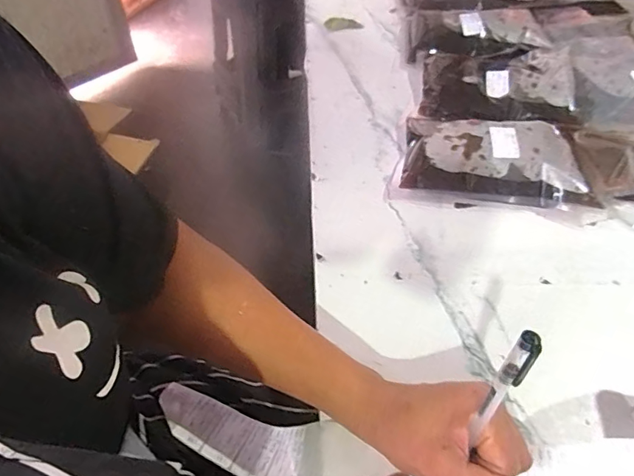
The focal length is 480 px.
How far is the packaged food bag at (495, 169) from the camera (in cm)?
51.8
